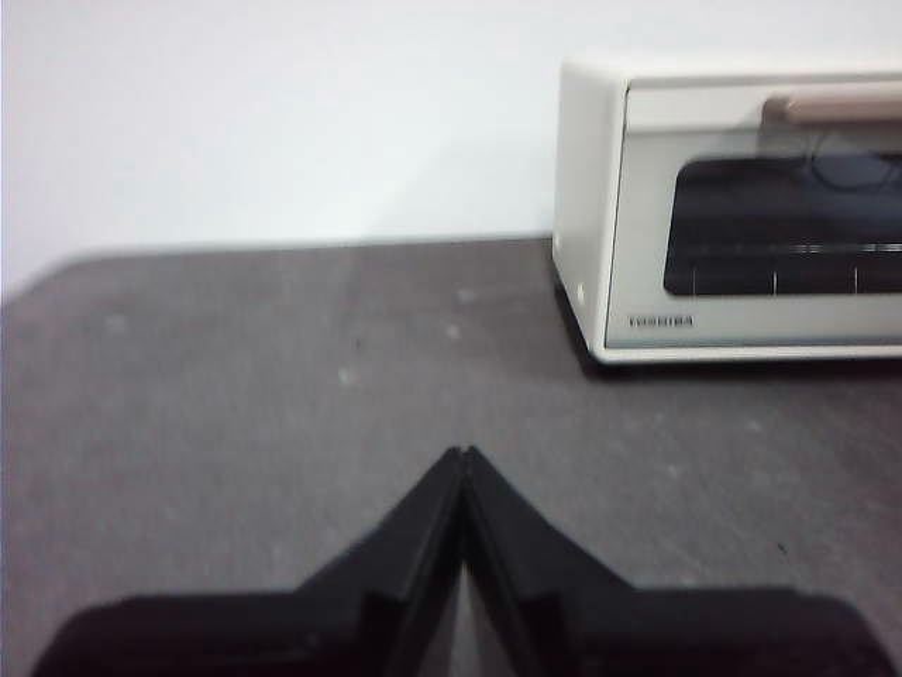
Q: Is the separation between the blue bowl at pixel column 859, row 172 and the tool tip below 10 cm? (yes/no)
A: no
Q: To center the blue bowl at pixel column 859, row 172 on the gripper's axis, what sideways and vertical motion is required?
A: 22.4 cm right; 3.2 cm up
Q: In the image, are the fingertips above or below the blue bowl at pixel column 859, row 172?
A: below
